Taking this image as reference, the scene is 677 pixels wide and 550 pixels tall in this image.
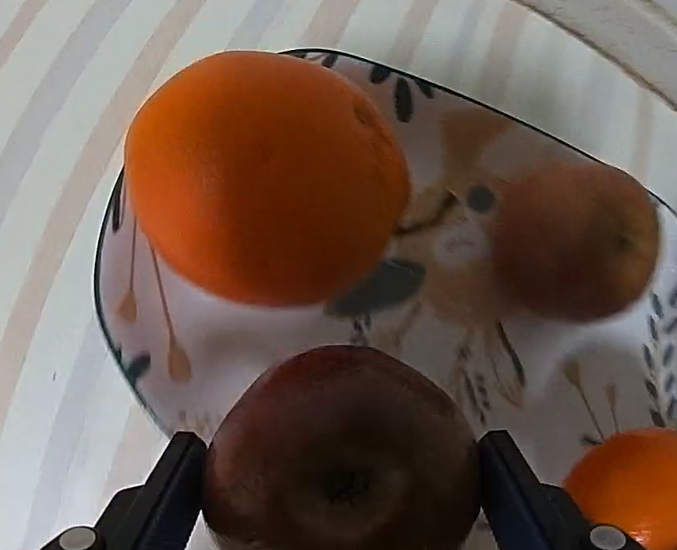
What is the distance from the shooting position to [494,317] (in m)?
0.192

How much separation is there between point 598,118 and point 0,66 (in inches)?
11.46

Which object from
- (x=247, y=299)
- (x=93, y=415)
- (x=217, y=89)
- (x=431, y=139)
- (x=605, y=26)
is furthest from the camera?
(x=605, y=26)

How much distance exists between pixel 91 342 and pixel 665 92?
32.0 centimetres

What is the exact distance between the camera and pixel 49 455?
0.162m

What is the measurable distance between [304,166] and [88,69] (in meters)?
0.137

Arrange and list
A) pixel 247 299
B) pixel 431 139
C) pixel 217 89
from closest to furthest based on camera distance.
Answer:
pixel 217 89 → pixel 247 299 → pixel 431 139

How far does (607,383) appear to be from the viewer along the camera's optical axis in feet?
0.650

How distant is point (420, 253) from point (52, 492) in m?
0.173

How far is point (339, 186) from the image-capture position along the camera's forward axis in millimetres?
118

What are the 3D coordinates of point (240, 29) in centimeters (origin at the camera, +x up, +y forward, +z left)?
(10.7, 19.8, 4.2)

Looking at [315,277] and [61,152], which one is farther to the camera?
[61,152]

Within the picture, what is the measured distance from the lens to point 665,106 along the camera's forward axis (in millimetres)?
238

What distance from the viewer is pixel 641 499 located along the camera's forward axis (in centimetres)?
11.6

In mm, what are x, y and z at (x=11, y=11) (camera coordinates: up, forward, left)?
(131, 180, 157)

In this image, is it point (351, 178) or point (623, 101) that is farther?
point (623, 101)

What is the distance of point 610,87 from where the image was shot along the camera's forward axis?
0.230 metres

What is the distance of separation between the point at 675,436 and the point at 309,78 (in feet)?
0.500

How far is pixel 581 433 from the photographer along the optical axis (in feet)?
0.633

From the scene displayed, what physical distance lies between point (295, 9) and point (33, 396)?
197 mm

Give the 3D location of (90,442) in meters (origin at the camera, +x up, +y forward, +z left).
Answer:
(-0.062, 0.166, 0.094)

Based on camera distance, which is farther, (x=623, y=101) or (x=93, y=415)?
(x=623, y=101)

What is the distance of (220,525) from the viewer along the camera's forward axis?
9.0 centimetres
